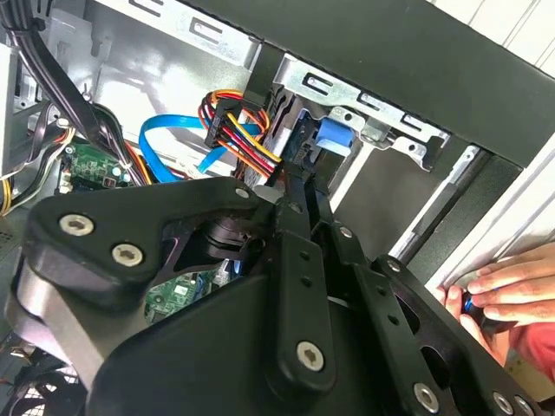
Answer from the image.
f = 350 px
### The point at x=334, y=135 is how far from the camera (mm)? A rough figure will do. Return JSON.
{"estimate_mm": 160}

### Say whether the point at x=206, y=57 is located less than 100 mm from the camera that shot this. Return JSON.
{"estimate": false}

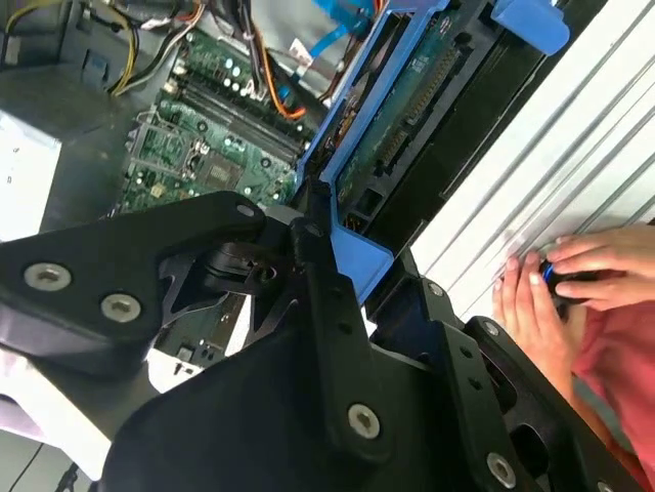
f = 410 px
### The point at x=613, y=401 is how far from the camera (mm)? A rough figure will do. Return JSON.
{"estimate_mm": 654}

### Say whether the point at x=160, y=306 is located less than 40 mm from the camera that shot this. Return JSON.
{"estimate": false}

